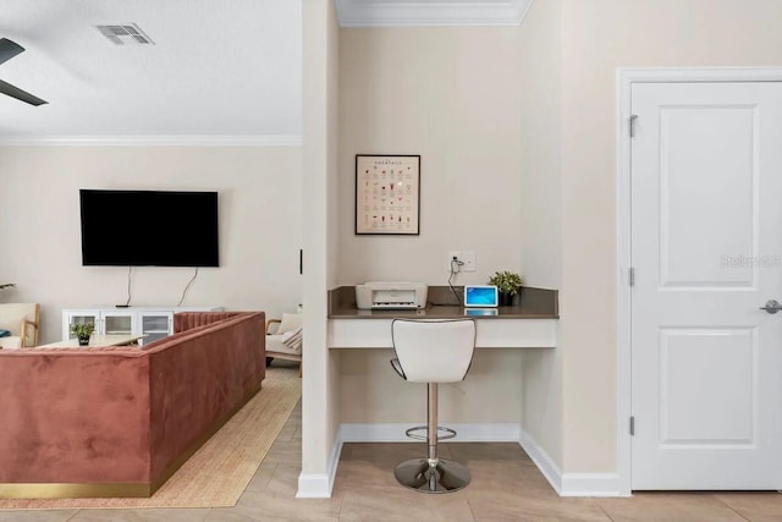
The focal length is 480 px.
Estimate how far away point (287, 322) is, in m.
5.496
